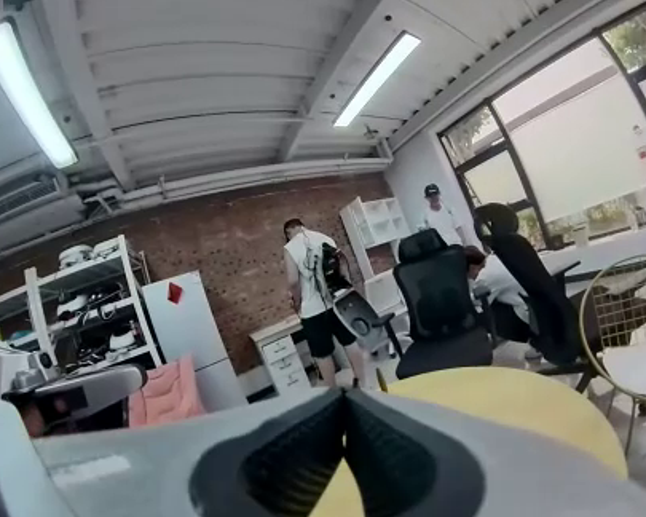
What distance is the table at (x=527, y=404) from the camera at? 0.32 m
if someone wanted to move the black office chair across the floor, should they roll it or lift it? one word roll
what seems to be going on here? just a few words no clear task, people around an office
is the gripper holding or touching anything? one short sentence it doesn't look like it's holding anything.
